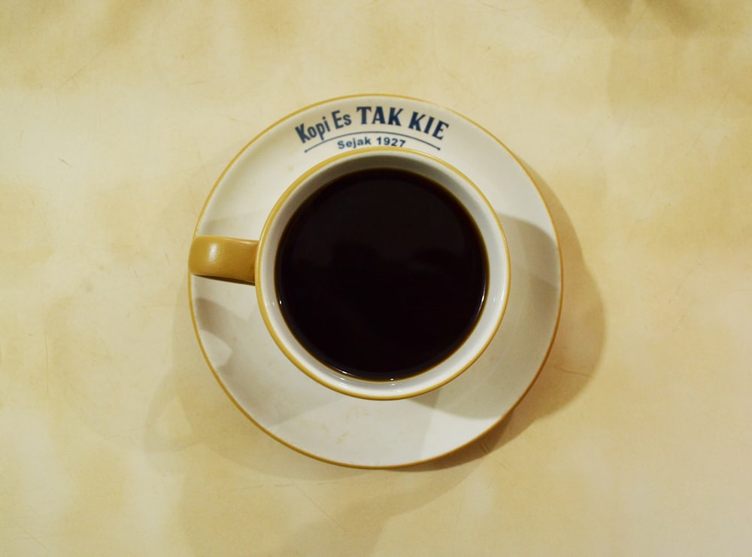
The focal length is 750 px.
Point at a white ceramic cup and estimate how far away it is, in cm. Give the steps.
Position in the image: (265, 258)
Endpoints: (191, 256), (509, 281)
Span in the image = √((509 - 191)² + (281 - 256)²) = 319 px
True span ≈ 10.9 cm
Depth = focal length × true span / span in the image = 750 × 10.9 / 319 = 25.6 cm
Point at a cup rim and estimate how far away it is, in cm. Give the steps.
Position in the image: (370, 383)
Endpoints: (374, 148), (379, 399)
Span in the image = √((379 - 374)² + (399 - 148)²) = 251 px
True span ≈ 8.5 cm
Depth = focal length × true span / span in the image = 750 × 8.5 / 251 = 25.4 cm
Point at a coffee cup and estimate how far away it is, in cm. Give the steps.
Position in the image: (374, 271)
Endpoints: (189, 257), (509, 282)
Span in the image = √((509 - 189)² + (282 - 257)²) = 321 px
True span ≈ 11.9 cm
Depth = focal length × true span / span in the image = 750 × 11.9 / 321 = 27.8 cm
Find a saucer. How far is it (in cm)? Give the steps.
Position in the image: (330, 408)
Endpoints: (366, 465), (387, 98)
Span in the image = √((387 - 366)² + (465 - 98)²) = 368 px
True span ≈ 14.0 cm
Depth = focal length × true span / span in the image = 750 × 14.0 / 368 = 28.5 cm
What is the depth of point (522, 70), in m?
0.314
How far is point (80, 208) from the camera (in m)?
0.316
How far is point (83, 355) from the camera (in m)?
0.314
